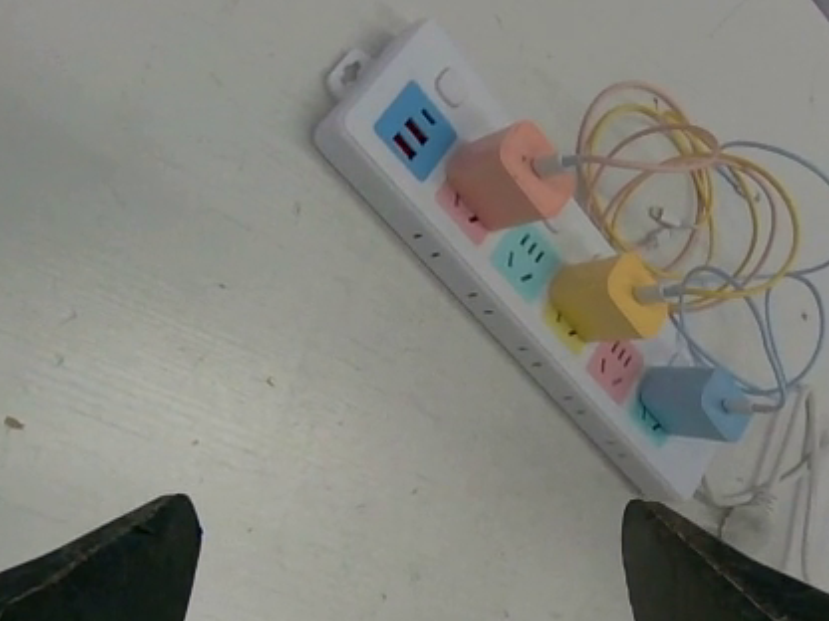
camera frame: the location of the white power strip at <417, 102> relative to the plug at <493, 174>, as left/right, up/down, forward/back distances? left by 3.4 cm / up by 3.7 cm / forward by 1.3 cm
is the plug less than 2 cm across no
